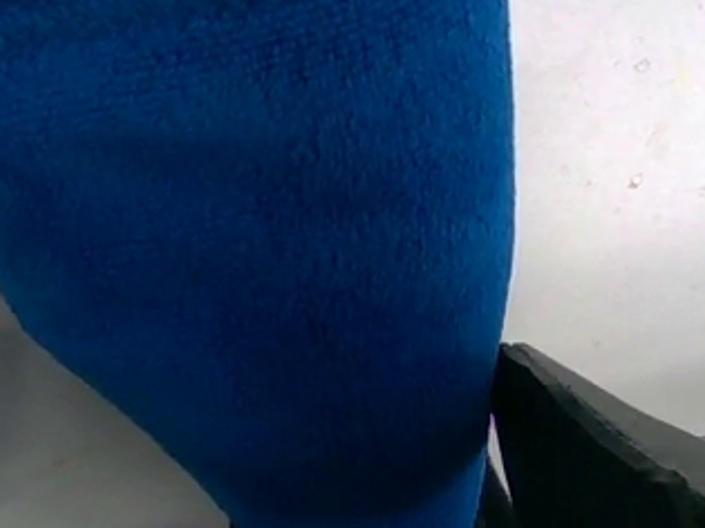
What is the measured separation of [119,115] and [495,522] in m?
0.105

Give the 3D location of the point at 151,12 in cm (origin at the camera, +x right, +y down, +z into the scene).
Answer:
(-2.0, -2.5, 8.3)

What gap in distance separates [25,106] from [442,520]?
91mm

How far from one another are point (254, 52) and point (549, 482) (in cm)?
7.3

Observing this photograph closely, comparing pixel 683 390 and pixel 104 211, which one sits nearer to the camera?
pixel 104 211

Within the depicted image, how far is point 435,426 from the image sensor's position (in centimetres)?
12.5

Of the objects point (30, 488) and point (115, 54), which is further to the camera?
point (30, 488)

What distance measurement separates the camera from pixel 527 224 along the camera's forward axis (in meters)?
0.231

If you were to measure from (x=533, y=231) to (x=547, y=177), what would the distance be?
0.051 ft

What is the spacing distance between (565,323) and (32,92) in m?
0.202

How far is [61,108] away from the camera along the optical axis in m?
0.089

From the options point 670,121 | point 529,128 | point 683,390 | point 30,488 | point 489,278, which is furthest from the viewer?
point 683,390

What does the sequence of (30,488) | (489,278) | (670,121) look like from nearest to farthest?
(489,278) → (30,488) → (670,121)

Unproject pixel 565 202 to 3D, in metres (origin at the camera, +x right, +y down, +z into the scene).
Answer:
(0.056, -0.016, 0.234)

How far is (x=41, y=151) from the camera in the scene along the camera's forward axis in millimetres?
92

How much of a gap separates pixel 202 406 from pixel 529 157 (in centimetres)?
12.8

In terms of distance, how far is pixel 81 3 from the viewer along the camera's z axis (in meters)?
0.083

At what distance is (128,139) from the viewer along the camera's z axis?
9.1cm

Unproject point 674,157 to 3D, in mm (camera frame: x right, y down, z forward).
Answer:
(90, -30, 249)

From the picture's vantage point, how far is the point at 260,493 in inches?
5.11

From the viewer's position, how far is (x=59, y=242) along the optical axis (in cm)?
10.1

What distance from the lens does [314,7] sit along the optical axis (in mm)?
83

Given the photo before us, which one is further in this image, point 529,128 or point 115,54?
point 529,128
